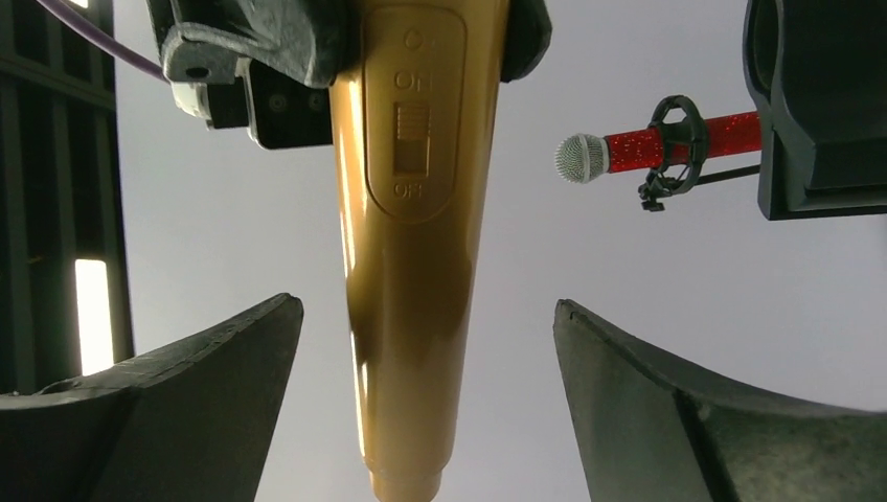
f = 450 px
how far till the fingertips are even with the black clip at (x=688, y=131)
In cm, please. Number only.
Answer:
28.1
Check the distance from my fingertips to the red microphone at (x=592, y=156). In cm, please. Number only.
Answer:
35.0
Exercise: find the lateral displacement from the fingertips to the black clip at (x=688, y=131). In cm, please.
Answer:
right: 23.6
